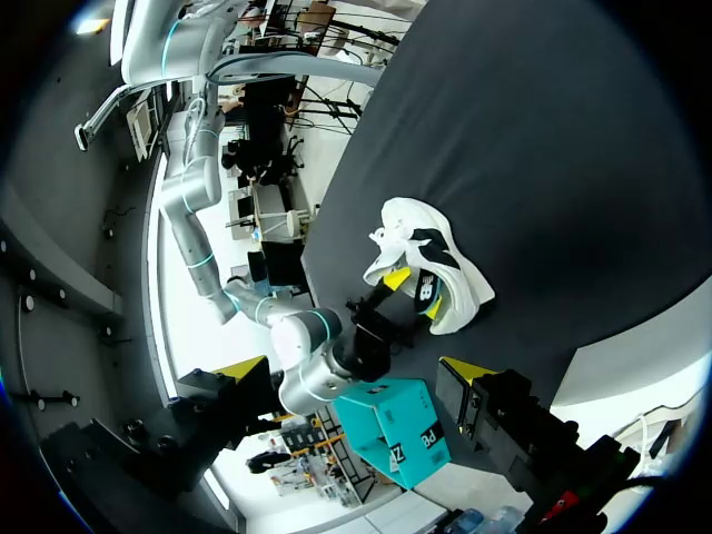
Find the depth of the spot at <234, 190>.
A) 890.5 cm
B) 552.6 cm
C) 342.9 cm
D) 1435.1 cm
C
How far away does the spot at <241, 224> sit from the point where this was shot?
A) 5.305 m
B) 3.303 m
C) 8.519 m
B
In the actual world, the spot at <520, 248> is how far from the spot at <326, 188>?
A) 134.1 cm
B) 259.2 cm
B
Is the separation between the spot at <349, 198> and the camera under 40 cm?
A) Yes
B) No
B
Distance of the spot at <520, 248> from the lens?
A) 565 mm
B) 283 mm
B
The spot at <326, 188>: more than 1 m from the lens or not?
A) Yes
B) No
A
